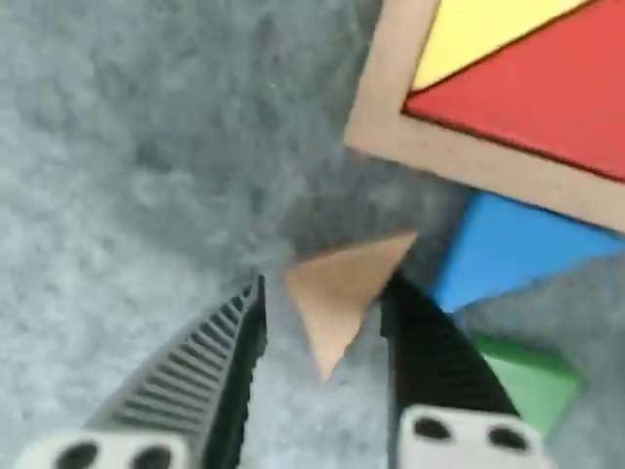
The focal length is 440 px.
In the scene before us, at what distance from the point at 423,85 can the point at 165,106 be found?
6.6cm

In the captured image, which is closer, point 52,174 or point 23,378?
point 52,174

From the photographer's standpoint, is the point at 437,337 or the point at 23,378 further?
the point at 23,378

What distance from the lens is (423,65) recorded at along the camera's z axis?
0.097 m

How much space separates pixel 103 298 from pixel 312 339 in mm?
68

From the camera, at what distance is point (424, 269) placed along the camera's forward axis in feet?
0.442

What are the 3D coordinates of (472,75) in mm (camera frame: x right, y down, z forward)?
(37, -33, 97)

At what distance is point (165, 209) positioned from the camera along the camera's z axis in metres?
0.130

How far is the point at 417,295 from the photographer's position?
0.121 metres

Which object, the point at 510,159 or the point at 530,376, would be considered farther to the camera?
the point at 530,376

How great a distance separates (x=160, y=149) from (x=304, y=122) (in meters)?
0.041

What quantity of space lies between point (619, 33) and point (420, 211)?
0.196 ft

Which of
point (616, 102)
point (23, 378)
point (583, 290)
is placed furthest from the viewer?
point (23, 378)

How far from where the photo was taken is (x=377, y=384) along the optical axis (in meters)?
0.147

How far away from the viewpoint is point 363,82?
0.320 feet

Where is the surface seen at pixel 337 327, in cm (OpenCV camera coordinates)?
(1.0, 2.9, 13.2)

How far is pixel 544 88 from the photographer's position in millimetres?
97

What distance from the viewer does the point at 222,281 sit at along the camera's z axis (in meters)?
0.139

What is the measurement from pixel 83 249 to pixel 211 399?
76 mm

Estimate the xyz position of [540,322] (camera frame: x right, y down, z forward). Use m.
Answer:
(0.070, 0.027, 0.131)

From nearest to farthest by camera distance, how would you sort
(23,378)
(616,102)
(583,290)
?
(616,102)
(583,290)
(23,378)

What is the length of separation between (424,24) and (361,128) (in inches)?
0.94

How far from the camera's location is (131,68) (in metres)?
0.115
